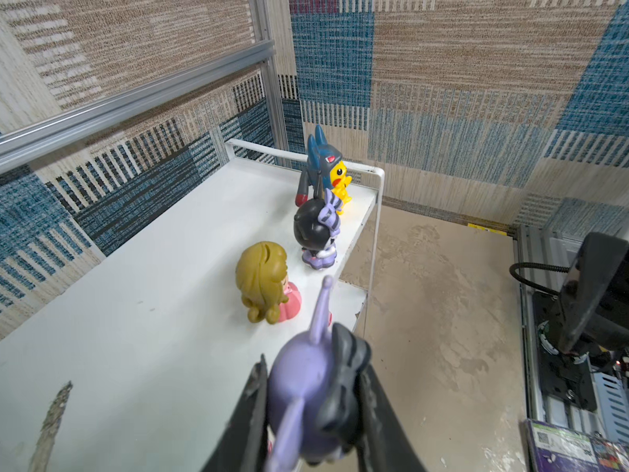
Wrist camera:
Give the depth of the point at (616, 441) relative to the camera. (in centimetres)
Approx. 38.5 centimetres
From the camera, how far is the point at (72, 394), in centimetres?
Approx. 16.6 centimetres
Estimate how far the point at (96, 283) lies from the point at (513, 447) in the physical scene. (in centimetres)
Approx. 56.4 centimetres
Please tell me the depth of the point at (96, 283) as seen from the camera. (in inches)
Approx. 8.9 inches
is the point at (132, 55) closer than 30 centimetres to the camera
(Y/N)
N
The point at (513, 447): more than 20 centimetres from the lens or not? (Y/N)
Y
